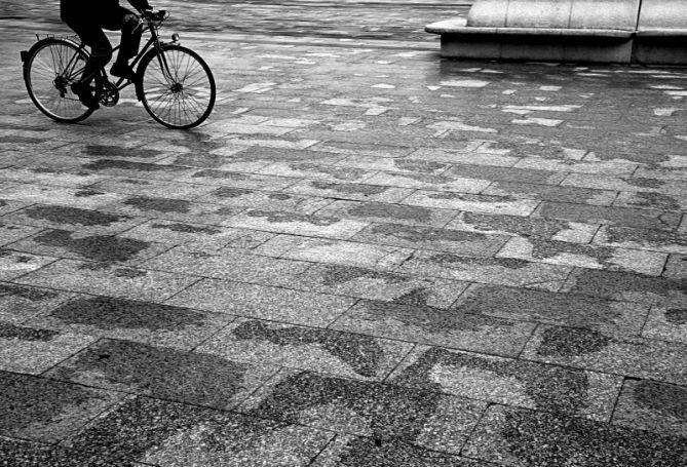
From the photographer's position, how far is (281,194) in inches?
271

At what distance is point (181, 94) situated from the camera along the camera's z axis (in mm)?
9312

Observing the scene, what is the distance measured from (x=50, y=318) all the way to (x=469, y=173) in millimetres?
3734

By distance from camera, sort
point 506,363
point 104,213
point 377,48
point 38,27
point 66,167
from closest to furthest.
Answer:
1. point 506,363
2. point 104,213
3. point 66,167
4. point 377,48
5. point 38,27

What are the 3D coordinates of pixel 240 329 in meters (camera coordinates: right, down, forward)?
(-0.48, 0.46, 4.55)

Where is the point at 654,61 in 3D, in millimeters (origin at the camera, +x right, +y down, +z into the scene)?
(4102, -2275, 12703)

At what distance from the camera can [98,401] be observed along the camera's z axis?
3.87 metres

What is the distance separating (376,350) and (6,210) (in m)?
3.36

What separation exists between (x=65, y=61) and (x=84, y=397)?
234 inches

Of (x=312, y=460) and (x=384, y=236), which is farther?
(x=384, y=236)

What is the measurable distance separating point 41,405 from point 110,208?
114 inches

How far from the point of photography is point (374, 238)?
5.88 metres

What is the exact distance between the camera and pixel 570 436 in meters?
3.56

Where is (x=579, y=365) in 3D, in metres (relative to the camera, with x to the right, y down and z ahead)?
(1.02, 0.57, 4.14)

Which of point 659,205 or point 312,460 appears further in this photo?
point 659,205

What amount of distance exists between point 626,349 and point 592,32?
9090 millimetres

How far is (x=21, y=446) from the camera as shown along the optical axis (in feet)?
11.6

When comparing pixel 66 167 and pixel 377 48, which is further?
pixel 377 48

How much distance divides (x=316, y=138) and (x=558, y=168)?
2277 mm

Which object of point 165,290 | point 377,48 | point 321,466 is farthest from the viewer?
point 377,48

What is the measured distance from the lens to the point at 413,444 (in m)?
3.52

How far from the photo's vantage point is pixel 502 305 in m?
4.83

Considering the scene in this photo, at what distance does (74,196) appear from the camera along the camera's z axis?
6.86m
